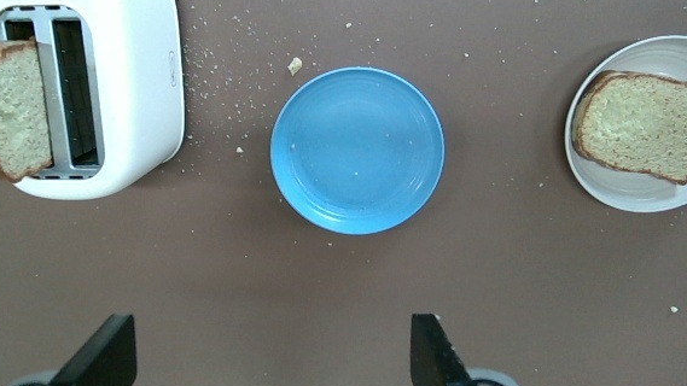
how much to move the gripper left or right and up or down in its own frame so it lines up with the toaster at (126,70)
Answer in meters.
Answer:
0.14 m to the left; 0.11 m up
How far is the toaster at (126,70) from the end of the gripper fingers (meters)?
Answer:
about 0.31 m
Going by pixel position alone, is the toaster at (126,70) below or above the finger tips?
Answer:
above
